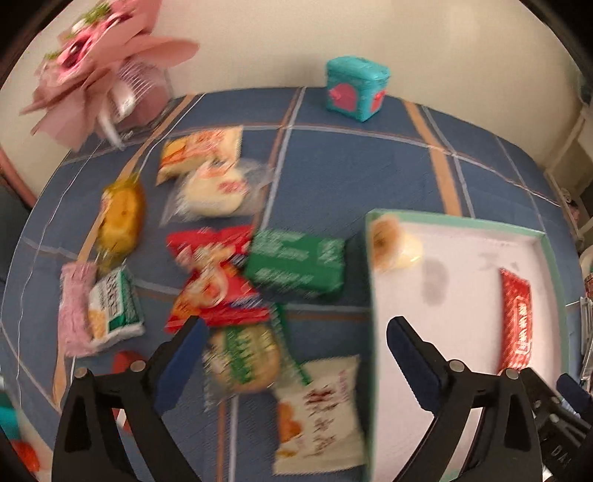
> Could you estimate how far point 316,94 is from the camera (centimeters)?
31.9 centimeters or so.
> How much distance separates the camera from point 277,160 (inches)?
9.3 inches.
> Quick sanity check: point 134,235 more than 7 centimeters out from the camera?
Yes.
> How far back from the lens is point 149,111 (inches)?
The depth is 11.0 inches.
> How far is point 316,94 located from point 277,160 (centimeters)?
Looks like 19.7 centimeters.
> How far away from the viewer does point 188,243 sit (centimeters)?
It's about 15.7 centimeters away.
